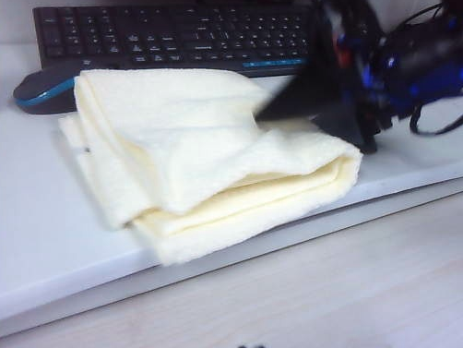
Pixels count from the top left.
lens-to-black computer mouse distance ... 36.8 centimeters
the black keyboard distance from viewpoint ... 52.9 centimeters
